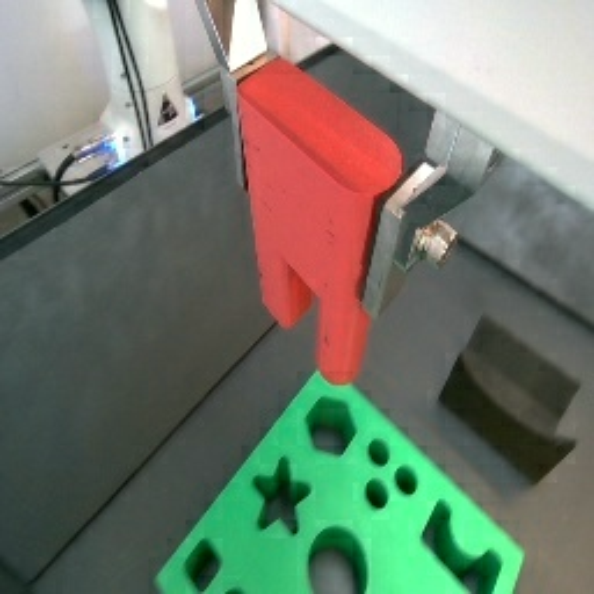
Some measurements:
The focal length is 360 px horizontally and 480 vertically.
Q1. The spot at 281,117 — depth in inches?
A1. Approx. 5.0 inches

Q2. Okay, the spot at 247,437 versus the spot at 356,458: which one's closer to the camera?
A2. The spot at 356,458

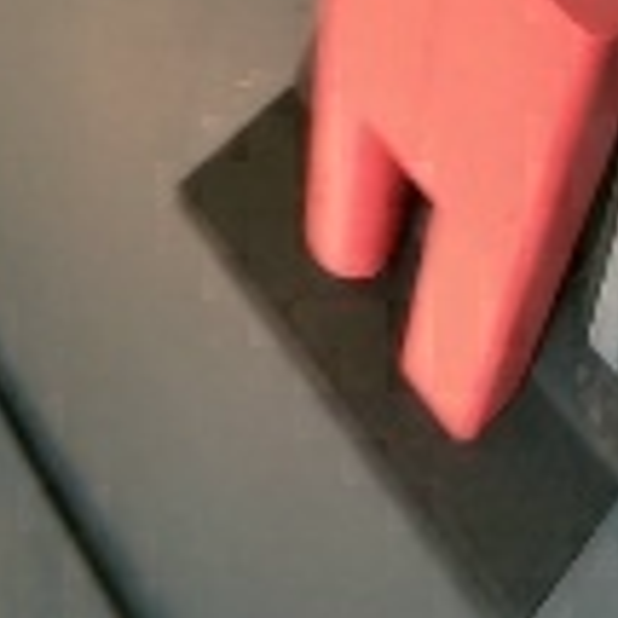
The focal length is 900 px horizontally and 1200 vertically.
Q3. The spot at 505,118 — depth in inches?
A3. Approx. 5.7 inches

Q4. Okay, the spot at 251,210 versus the spot at 412,112: which one's closer to the camera?
A4. The spot at 412,112

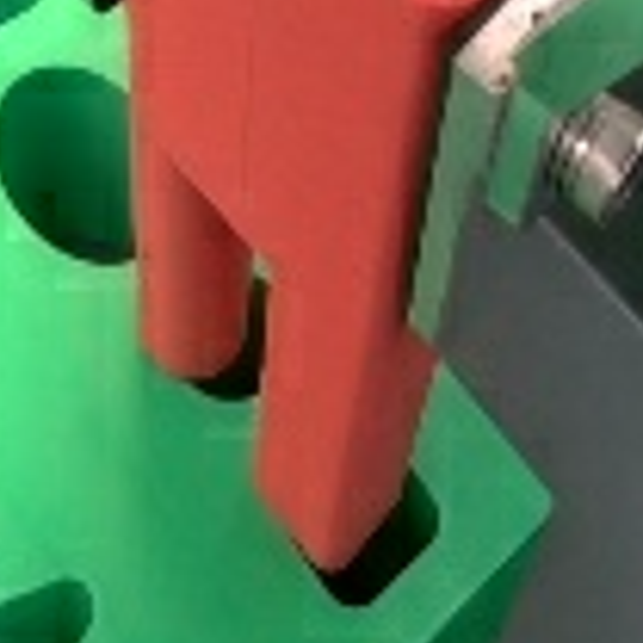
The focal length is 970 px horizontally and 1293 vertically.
Q5. The spot at 639,435 — depth in inches?
A5. Approx. 10.4 inches

Q6. Okay, the spot at 238,9 versus the spot at 64,392: which one's closer to the camera?
A6. The spot at 238,9

